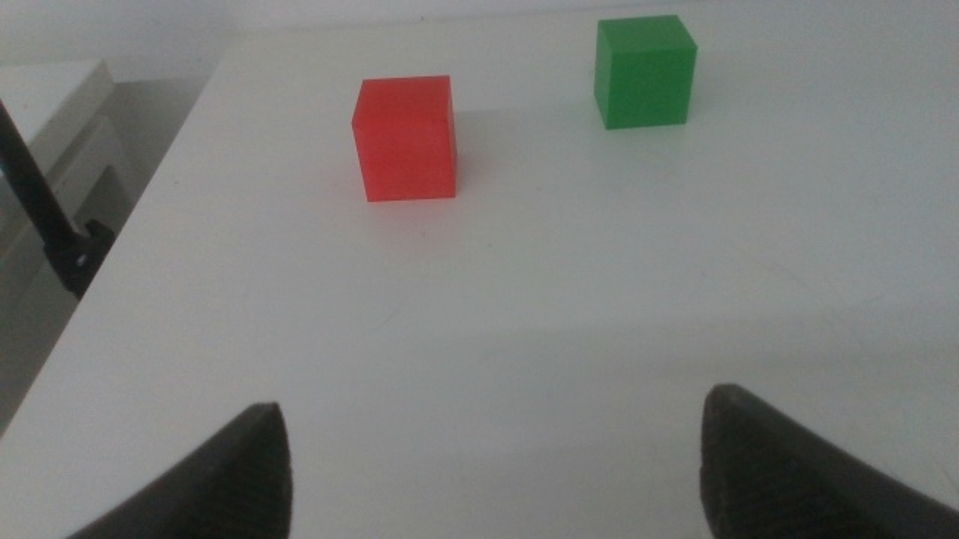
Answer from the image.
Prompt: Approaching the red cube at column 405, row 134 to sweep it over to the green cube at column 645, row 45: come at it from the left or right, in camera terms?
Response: left

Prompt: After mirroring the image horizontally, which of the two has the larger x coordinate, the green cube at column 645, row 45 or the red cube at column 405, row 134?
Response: the red cube

